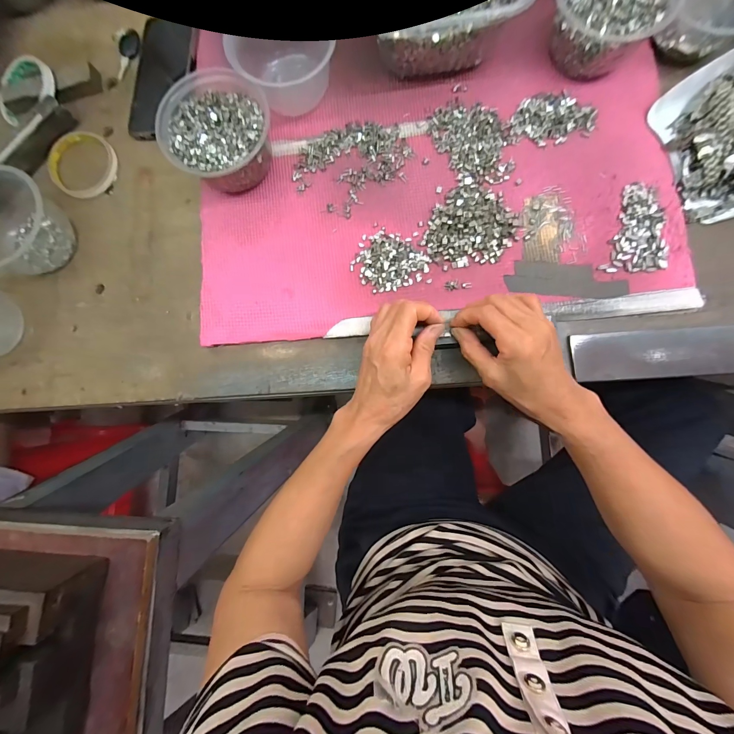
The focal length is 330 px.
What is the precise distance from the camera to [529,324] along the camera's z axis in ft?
0.897

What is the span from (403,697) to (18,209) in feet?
2.123

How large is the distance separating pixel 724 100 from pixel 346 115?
0.387 meters

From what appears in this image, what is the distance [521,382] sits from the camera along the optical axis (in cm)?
27.9

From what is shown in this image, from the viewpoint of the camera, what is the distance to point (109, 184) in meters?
0.417

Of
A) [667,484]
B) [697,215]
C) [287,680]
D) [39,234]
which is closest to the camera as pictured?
[287,680]

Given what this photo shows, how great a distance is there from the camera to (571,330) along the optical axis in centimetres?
35.4

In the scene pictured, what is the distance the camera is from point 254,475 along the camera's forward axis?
646 millimetres

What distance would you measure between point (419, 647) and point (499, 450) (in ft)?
2.843

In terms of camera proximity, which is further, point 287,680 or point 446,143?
point 446,143

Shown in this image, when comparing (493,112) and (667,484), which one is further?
(493,112)

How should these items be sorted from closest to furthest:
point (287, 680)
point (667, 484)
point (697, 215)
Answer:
point (287, 680)
point (667, 484)
point (697, 215)

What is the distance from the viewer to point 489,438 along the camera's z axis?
1017mm

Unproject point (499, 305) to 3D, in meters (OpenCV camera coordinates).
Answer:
(0.117, -0.054, 0.291)

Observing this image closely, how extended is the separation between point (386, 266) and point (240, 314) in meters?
0.172

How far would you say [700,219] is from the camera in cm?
35.1

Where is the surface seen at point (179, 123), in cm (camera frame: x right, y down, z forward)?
(-19.8, -25.6, 34.8)

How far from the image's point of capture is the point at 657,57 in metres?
0.367

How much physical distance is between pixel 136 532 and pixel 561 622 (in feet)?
1.541

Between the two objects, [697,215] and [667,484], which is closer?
[667,484]

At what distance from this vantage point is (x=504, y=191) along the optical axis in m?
0.363

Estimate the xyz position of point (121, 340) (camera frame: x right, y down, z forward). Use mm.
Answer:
(-287, -31, 387)

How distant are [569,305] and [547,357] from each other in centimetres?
11.2
